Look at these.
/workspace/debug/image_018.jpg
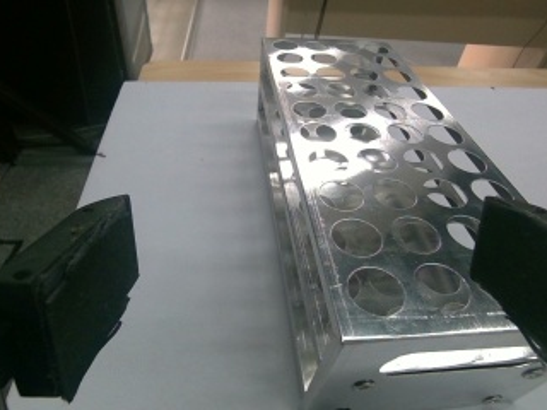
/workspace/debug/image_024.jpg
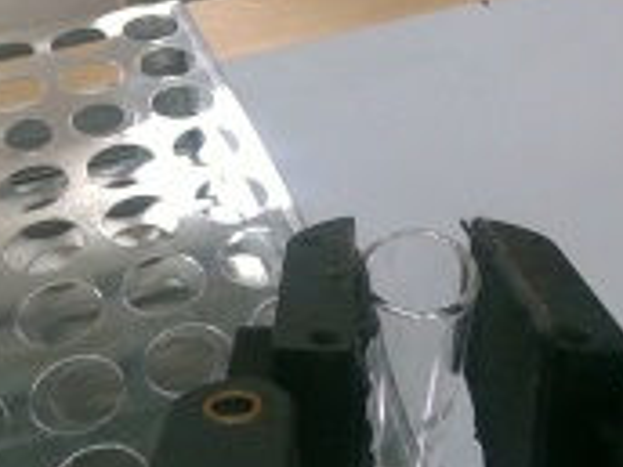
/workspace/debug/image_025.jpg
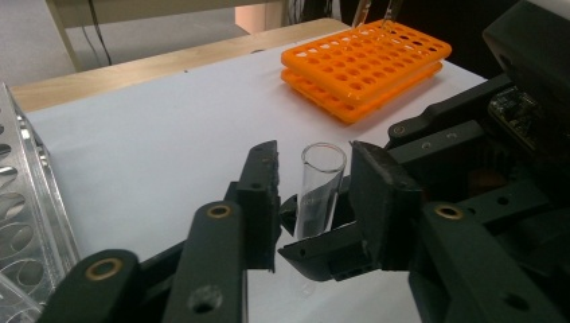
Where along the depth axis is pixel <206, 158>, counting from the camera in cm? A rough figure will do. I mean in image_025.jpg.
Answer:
29
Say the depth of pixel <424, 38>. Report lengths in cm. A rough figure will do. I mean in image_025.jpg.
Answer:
44
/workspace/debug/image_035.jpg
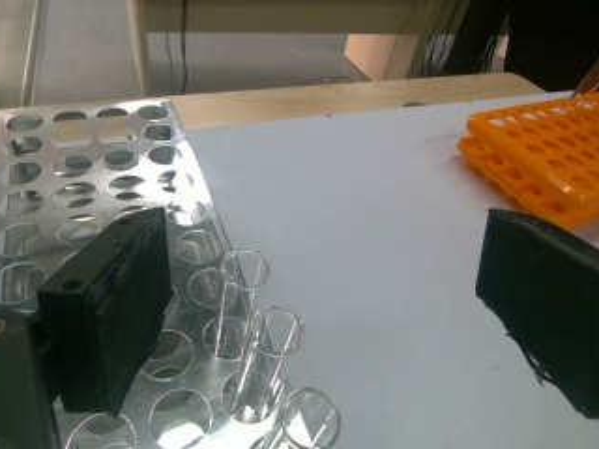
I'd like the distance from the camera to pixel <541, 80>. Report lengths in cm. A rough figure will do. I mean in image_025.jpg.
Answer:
8
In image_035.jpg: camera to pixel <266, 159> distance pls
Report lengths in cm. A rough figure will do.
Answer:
36
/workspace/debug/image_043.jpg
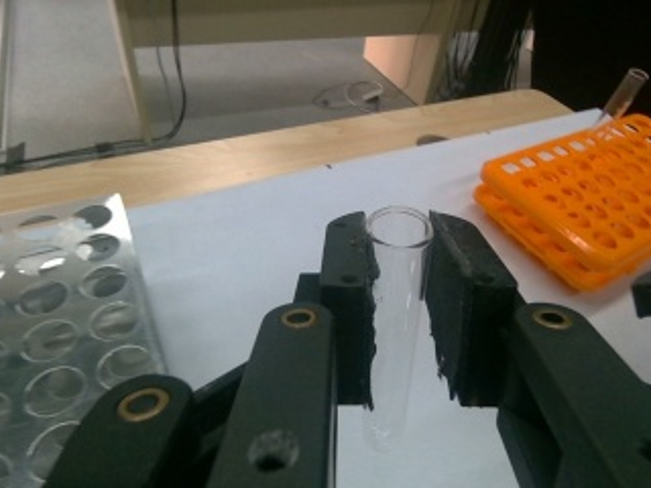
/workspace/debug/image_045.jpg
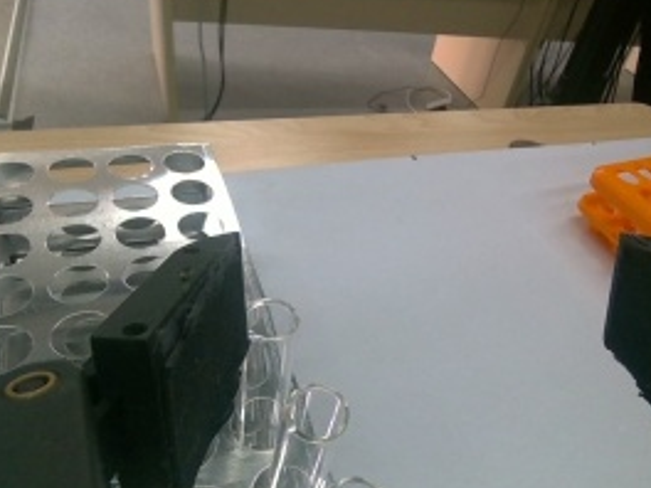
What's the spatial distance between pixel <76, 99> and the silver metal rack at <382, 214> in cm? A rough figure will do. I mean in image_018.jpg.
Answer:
137
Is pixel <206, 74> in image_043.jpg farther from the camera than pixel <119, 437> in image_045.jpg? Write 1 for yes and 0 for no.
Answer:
1
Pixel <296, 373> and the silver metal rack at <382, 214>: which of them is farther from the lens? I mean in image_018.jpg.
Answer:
pixel <296, 373>
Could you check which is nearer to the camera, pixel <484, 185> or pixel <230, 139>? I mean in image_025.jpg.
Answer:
pixel <484, 185>
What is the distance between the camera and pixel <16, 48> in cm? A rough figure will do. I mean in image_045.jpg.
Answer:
193
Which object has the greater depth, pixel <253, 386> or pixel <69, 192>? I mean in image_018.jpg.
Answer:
pixel <69, 192>
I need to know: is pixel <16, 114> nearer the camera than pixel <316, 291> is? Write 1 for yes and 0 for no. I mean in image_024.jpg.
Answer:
0
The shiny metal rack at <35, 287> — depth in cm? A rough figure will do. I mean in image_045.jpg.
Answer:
19
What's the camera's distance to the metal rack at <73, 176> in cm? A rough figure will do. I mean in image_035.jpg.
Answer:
20
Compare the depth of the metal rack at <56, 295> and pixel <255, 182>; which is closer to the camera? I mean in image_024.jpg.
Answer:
metal rack at <56, 295>
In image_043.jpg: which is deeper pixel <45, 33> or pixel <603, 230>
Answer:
pixel <45, 33>
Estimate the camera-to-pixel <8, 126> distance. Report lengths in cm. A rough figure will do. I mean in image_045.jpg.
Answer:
157
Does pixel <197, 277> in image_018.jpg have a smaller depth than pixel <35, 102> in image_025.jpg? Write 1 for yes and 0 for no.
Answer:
1
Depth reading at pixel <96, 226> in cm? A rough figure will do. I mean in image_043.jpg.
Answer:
23
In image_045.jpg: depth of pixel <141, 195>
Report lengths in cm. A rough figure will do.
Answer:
24
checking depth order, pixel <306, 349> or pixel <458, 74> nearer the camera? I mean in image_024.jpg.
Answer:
pixel <306, 349>
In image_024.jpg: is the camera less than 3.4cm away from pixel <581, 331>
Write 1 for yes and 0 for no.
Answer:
0
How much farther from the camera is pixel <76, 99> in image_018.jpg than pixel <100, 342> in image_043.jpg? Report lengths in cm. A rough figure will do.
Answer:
108
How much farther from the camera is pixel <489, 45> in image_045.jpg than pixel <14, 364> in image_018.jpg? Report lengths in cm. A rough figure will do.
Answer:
180
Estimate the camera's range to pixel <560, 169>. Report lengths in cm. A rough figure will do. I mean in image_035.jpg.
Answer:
34
